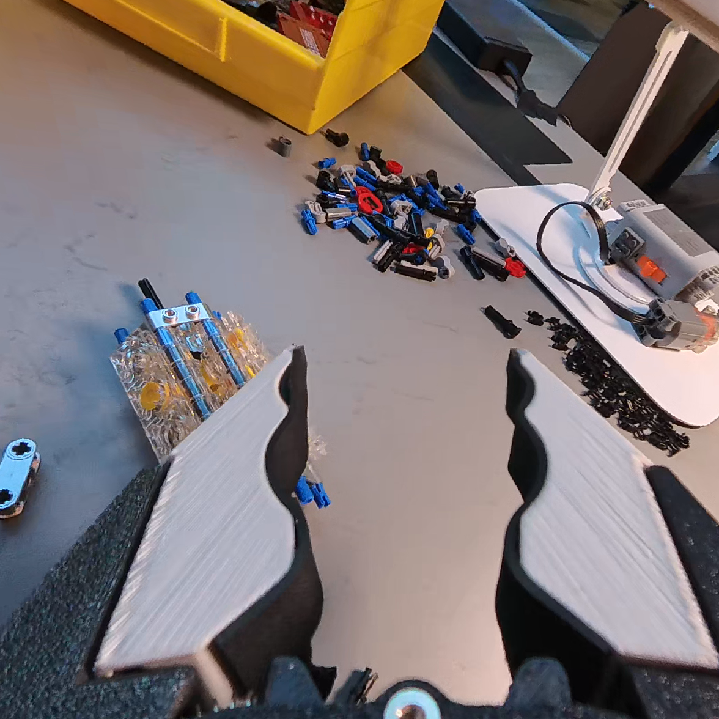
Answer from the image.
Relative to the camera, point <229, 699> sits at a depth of 6.4 centimetres.
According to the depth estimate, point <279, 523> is 7.9 centimetres from the camera.
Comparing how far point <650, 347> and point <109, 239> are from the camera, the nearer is point <109, 239>.
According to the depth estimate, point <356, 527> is 18.1 centimetres from the camera.
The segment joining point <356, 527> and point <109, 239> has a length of 17.1 centimetres.
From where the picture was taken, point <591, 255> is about 35.4 centimetres away.
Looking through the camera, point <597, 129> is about 224.4 centimetres away.
